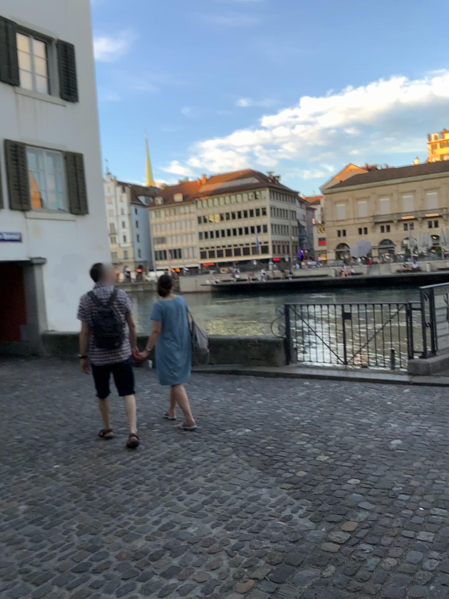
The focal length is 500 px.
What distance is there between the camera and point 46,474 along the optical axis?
3.93m

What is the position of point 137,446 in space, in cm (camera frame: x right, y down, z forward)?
(-77, 138, 450)

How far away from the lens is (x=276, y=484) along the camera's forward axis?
3502 millimetres

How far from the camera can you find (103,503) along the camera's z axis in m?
3.34

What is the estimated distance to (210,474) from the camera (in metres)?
3.74

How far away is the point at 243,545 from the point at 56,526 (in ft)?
3.86

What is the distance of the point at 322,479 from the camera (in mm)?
3537

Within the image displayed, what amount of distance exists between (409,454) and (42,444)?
10.8 feet

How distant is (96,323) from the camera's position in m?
4.57

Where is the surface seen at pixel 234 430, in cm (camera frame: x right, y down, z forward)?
(10, 134, 490)

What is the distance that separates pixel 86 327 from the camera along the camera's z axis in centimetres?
460

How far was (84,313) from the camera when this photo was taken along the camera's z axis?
4.57 m

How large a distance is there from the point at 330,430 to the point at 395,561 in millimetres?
2266

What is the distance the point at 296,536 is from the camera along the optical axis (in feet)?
9.08

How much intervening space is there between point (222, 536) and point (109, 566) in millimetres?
626

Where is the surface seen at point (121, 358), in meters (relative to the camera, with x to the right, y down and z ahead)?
(-0.94, 0.60, 4.62)
